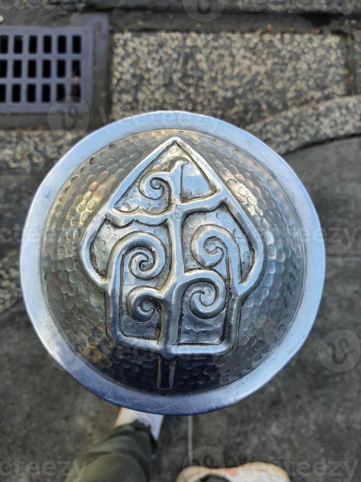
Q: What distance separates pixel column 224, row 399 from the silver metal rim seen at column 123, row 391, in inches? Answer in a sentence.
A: I get 2.7 inches.
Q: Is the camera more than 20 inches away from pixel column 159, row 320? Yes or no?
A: no
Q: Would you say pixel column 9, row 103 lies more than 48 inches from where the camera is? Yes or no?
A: no
